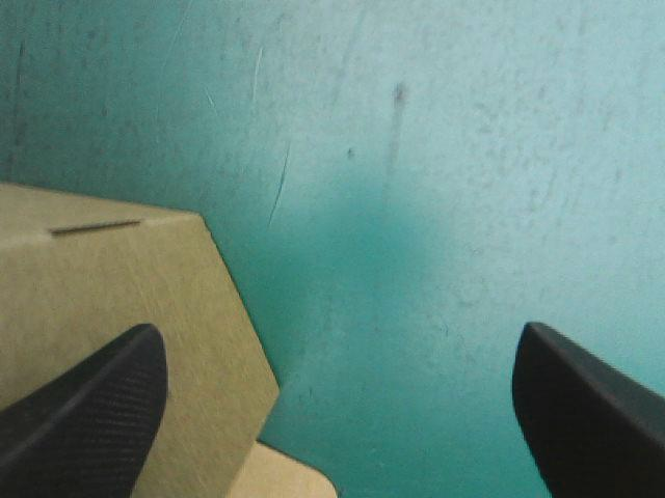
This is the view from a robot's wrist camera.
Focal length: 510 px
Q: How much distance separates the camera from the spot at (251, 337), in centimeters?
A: about 26.0cm
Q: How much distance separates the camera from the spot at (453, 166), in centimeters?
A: about 25.3cm
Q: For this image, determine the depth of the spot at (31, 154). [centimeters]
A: about 26.8cm
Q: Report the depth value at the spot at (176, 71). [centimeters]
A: about 26.0cm
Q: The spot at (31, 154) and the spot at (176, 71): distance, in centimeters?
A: about 8.7cm
